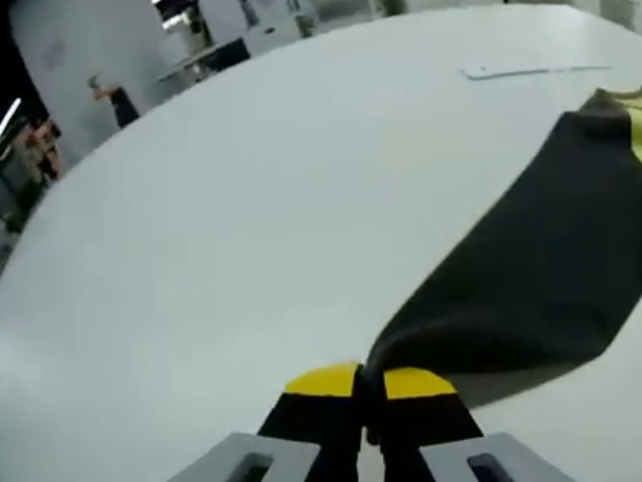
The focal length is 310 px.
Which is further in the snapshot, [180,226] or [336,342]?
[180,226]

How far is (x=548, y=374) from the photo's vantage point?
11.2cm

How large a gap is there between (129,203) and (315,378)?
481 millimetres

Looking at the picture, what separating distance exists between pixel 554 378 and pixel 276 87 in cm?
59.4

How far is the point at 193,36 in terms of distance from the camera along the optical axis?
71.59 inches

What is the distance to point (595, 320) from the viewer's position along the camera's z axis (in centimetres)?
11.1

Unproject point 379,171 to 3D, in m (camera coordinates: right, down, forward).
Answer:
(0.051, -0.061, 0.263)

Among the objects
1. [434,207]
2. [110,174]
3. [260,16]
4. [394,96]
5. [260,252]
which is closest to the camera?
[434,207]

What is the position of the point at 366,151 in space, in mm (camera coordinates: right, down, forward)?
(43, -88, 290)

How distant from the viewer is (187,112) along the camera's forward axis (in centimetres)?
67.9

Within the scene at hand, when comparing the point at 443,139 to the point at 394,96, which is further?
the point at 394,96

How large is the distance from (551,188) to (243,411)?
0.260m

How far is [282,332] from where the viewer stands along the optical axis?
7.58 inches

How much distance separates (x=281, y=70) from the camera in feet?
2.046

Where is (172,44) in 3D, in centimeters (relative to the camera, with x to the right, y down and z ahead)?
(-118.3, -144.0, 176.6)

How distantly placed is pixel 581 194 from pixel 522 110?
15.0cm

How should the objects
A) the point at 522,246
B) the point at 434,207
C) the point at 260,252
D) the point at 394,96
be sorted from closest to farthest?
the point at 522,246, the point at 434,207, the point at 260,252, the point at 394,96

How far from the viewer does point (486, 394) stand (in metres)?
0.120

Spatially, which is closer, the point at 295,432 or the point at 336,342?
the point at 295,432

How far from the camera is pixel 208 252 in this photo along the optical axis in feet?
0.893

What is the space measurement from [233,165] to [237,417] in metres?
0.292

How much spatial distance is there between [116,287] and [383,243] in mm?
304

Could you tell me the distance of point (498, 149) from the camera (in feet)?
0.759
